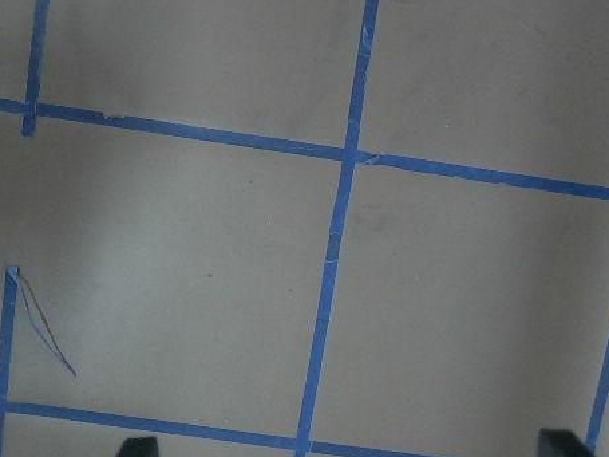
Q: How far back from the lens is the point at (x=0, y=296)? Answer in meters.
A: 0.489
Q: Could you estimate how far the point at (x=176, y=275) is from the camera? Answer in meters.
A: 0.491
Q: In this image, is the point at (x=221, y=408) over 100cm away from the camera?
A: no
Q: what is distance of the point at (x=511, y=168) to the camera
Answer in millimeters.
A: 488
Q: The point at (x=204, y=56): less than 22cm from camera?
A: no
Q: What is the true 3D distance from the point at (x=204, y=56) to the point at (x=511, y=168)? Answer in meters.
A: 0.252
